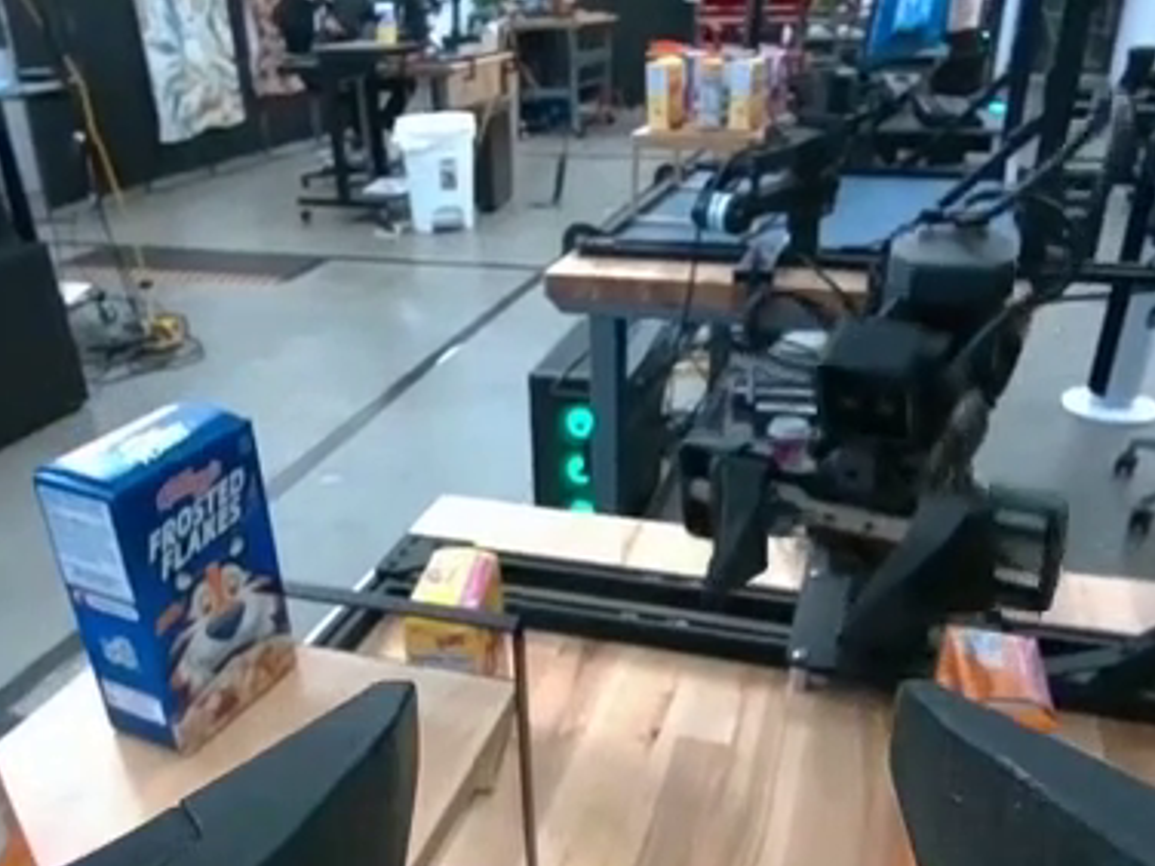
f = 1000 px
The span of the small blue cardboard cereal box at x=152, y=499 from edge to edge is 3.1 inches.
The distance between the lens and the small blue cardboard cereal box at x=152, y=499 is 14.1 inches.
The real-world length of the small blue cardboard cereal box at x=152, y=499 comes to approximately 5.1 inches.
